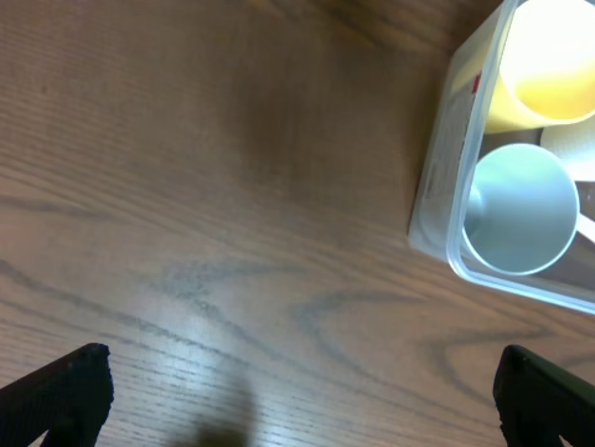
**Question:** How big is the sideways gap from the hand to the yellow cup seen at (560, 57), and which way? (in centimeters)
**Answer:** right: 16.8 centimeters

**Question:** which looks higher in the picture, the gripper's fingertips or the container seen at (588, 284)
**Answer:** the container seen at (588, 284)

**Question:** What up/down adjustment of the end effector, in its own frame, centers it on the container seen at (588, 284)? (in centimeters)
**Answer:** down: 12.0 centimeters

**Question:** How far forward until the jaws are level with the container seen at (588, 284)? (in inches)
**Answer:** approximately 8.1 inches

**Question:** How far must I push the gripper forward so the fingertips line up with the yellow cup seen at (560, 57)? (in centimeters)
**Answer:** approximately 20.6 centimeters

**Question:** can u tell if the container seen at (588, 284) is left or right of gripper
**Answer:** right

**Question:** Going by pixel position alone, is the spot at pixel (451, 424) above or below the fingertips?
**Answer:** below

